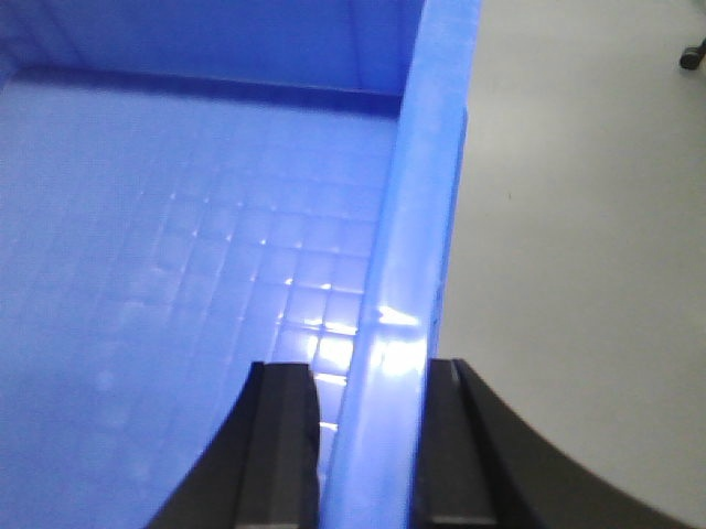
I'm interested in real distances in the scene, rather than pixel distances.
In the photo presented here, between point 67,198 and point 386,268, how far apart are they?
0.257 m

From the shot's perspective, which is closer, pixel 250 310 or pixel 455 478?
pixel 455 478

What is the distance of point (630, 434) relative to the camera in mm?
998

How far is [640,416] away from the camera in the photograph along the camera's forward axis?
1003mm

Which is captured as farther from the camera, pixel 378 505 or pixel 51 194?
pixel 51 194

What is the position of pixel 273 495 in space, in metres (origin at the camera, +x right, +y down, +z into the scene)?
(-0.011, 0.036, 0.079)

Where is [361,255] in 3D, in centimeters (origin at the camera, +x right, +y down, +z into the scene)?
(0.5, 0.5, 29.1)

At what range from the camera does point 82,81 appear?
370mm

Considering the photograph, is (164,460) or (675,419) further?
(675,419)

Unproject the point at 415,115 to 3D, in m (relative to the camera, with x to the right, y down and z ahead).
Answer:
(0.021, -0.042, 0.177)

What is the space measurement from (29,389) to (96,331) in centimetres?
4.2

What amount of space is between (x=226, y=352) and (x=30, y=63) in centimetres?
26.2

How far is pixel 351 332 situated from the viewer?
27.6cm

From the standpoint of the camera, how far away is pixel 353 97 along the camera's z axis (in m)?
0.331

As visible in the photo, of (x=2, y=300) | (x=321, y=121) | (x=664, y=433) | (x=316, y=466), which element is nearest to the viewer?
(x=316, y=466)

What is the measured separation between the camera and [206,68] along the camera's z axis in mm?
347

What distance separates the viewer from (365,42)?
298 mm

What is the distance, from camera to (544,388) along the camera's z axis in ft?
3.336

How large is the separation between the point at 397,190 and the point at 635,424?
3.411 feet

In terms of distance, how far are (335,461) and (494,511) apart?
5.9cm

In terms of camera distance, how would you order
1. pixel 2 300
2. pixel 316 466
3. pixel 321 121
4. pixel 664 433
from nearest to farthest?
pixel 316 466 → pixel 2 300 → pixel 321 121 → pixel 664 433

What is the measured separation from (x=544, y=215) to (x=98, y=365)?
93.8 centimetres

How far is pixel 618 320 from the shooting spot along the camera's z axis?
1.031 m
